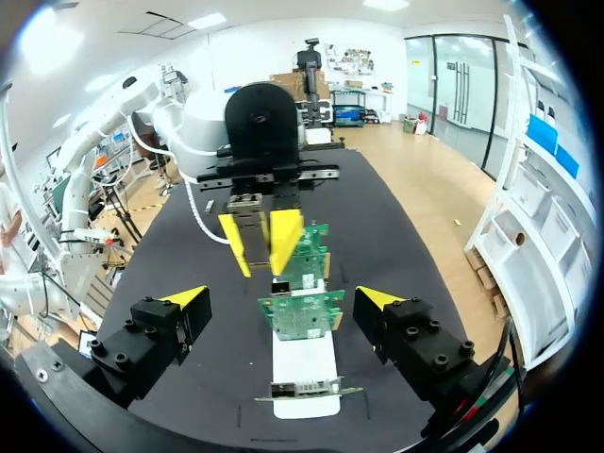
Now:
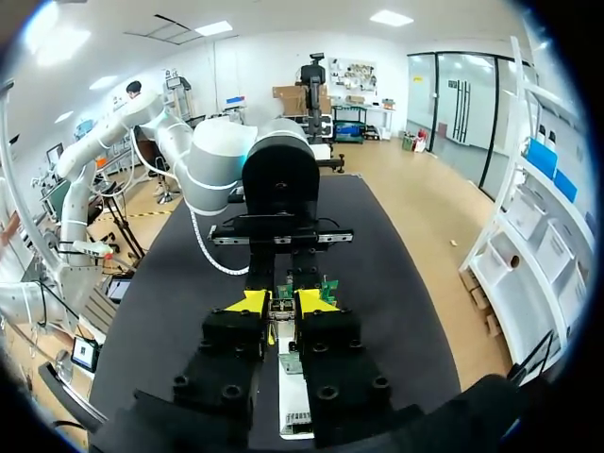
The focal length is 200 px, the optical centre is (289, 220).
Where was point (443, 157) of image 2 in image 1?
[444, 139]
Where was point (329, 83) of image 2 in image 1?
[327, 69]
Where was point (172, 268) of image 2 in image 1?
[169, 245]
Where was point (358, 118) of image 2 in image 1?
[357, 102]
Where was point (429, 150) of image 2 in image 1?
[431, 132]
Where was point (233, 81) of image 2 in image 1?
[229, 72]
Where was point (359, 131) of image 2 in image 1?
[358, 115]
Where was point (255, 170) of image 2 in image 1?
[235, 110]
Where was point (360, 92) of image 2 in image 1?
[358, 76]
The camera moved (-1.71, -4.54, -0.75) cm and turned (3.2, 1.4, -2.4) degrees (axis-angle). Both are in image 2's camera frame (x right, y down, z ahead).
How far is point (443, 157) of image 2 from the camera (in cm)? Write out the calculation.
Same point in image 1: (444, 139)
Lens distortion: too large to triangulate
Depth ≈ 288.4 cm
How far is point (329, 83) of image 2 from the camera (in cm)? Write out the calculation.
Same point in image 1: (327, 69)
Lens distortion: too large to triangulate
Depth ≈ 312.9 cm
